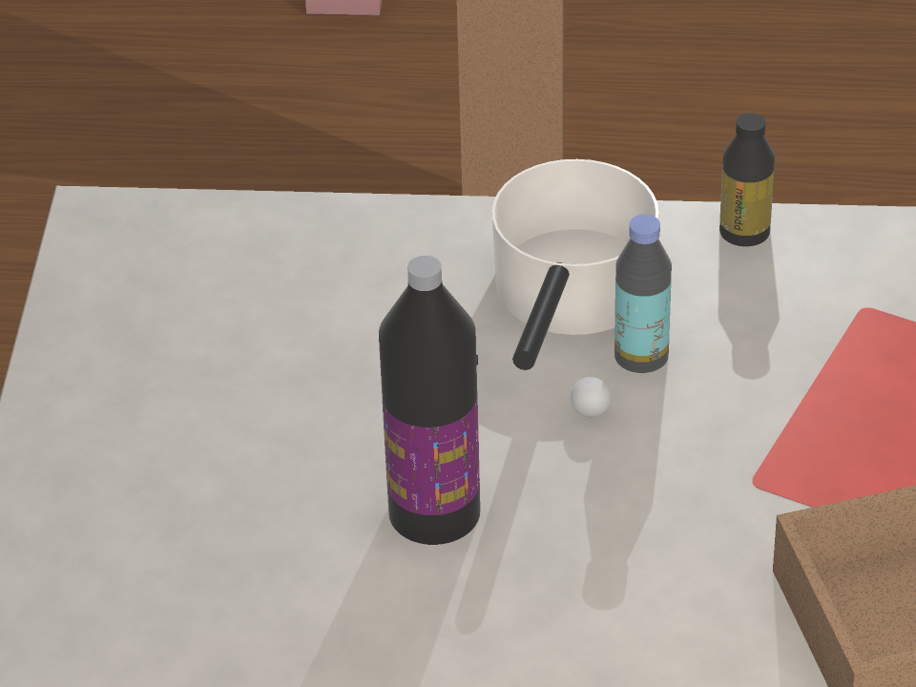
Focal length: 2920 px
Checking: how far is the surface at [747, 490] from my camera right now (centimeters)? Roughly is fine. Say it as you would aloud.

Two hundred eighty-one centimetres

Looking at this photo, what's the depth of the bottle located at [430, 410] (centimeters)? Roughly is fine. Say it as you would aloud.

Two hundred sixty-five centimetres

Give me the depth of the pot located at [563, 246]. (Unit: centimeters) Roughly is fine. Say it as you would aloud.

Three hundred seven centimetres

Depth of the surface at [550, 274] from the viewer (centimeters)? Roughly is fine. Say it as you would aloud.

Two hundred ninety centimetres

